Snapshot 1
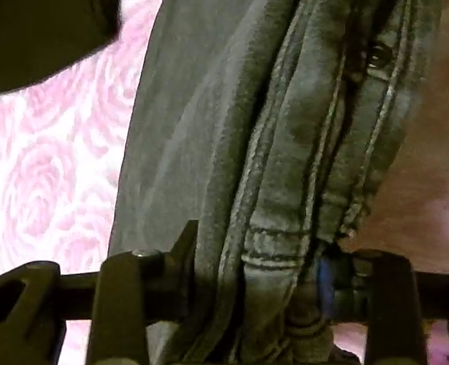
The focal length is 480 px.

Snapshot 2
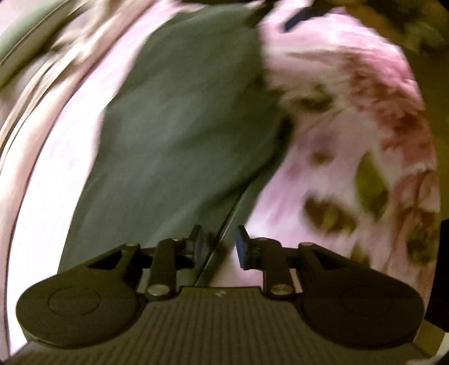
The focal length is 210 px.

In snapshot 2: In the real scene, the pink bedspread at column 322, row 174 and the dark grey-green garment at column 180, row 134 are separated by 6.4 in, point to point.
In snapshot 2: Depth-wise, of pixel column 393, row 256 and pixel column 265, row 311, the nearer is pixel column 265, row 311.
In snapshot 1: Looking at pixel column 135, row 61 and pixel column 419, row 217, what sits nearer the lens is pixel column 419, row 217.
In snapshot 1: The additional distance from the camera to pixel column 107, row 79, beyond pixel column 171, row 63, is 2.3 in.
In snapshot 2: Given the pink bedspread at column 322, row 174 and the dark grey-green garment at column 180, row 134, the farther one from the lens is the dark grey-green garment.
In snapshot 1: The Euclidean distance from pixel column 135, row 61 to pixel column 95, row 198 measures 4.3 in.
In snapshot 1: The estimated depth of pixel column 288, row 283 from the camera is 4.3 in.
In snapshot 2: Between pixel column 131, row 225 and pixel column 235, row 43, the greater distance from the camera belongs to pixel column 235, row 43.
